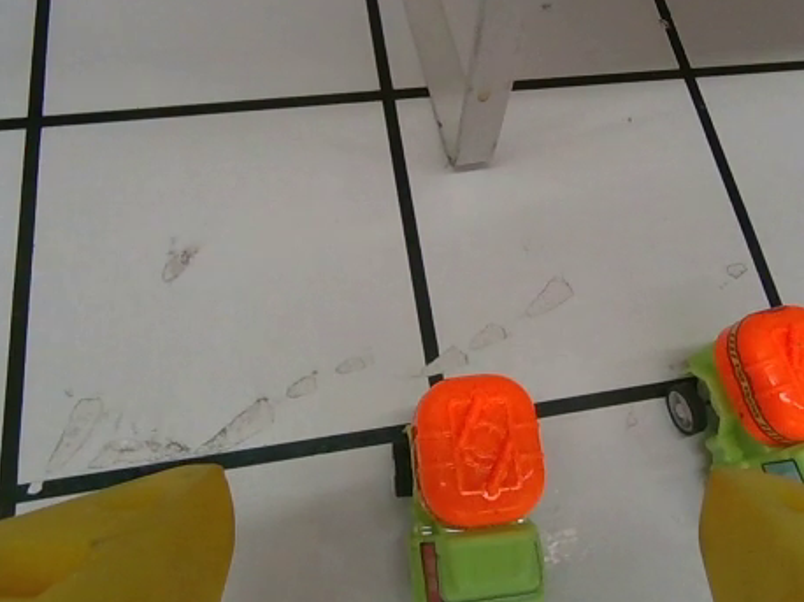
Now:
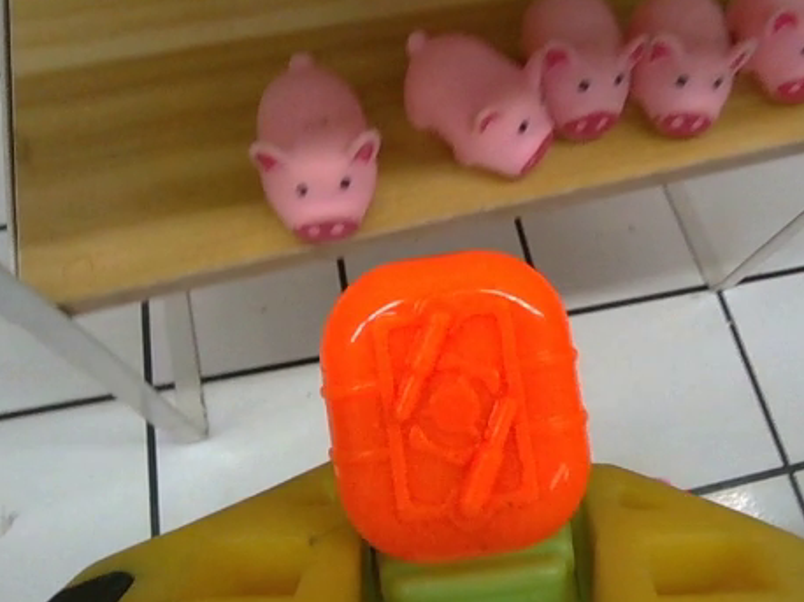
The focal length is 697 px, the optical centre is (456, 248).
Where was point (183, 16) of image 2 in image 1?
out of view
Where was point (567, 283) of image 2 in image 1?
out of view
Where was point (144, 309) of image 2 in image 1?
out of view
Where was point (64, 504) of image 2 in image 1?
[269, 241]
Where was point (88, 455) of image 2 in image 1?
[302, 175]
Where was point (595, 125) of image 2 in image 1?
out of view
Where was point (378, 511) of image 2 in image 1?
moved
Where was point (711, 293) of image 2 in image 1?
out of view
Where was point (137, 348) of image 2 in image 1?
[365, 39]
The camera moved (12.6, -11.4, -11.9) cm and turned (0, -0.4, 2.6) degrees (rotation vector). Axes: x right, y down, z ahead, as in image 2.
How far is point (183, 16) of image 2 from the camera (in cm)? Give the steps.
Match in image 1: out of view, so can't triangulate
Estimated depth ≈ 22.5 cm
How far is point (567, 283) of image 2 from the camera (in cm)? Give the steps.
Match in image 1: out of view, so can't triangulate
Estimated depth ≈ 37.5 cm
